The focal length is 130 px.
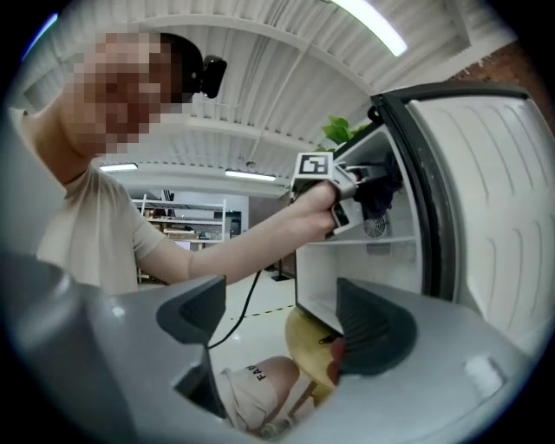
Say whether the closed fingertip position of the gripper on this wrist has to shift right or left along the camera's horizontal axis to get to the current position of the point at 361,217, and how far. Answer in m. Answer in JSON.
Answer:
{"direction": "right", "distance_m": 0.145}

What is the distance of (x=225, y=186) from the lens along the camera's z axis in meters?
3.45

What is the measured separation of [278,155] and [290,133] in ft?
2.05

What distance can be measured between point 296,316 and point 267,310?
63.87 inches

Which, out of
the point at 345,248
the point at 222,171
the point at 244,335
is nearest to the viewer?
the point at 345,248

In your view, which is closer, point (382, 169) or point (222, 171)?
point (382, 169)

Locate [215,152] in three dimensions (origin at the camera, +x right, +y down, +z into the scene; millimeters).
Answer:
(-1350, -1367, 2460)

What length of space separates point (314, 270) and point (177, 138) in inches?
117.29

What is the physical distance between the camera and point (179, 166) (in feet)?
8.74

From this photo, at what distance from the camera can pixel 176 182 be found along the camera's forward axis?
9.421ft

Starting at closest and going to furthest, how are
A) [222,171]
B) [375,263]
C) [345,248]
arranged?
[375,263]
[345,248]
[222,171]

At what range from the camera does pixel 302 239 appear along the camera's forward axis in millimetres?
198

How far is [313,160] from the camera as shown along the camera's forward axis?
21.8cm

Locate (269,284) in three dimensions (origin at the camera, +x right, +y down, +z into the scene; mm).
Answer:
(-219, 1554, 2782)

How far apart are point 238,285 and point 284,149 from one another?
3.09 metres

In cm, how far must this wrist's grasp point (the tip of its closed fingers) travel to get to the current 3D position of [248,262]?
10.4

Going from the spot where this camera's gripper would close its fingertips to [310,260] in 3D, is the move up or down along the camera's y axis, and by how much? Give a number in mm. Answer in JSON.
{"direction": "down", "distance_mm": 113}

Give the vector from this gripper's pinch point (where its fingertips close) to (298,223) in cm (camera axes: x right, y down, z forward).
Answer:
(3.7, -4.2, 8.9)

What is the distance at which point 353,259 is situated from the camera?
444mm

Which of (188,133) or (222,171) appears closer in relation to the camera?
(188,133)

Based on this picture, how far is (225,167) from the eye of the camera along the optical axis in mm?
3086

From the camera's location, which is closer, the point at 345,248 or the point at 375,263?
the point at 375,263

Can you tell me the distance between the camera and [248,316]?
4.756ft

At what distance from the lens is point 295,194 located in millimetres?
252

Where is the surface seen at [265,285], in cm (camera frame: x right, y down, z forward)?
(-28.7, 153.7, 267.0)

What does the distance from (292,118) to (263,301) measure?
9.990 feet

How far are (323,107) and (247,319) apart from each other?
10.390ft
